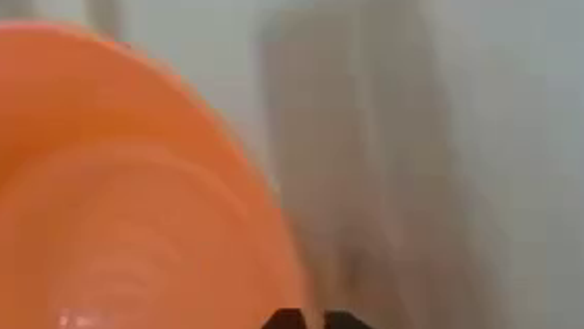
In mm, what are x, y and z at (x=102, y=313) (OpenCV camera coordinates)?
(-42, 33, 144)

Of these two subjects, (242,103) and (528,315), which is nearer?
(528,315)

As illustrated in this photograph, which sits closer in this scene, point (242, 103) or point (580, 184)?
point (580, 184)

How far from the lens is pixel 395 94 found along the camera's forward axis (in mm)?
145

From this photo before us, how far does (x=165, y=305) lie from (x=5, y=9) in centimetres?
9.8

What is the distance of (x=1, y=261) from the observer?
0.148 metres

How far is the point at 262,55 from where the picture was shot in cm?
15.6

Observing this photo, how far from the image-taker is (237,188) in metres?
0.130

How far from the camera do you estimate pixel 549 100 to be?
13.5 cm

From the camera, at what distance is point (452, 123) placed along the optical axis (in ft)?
0.461

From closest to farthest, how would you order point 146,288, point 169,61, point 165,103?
1. point 165,103
2. point 146,288
3. point 169,61

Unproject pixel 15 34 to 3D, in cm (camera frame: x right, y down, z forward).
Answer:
(-4.7, -2.2, 11.4)

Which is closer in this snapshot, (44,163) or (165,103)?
(165,103)

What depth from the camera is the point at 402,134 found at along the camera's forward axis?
5.65 inches

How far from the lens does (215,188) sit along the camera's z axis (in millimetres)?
137

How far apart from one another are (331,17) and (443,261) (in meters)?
0.058

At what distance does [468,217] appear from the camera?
13.7 cm

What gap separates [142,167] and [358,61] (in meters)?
0.051

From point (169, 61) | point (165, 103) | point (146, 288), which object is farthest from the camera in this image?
point (169, 61)

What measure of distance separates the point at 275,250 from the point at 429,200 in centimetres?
3.3

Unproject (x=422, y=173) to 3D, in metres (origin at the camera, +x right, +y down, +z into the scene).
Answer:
(0.026, 0.002, 0.141)

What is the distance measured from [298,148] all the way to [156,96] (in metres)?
0.041

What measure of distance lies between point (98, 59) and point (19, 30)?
1.4 cm
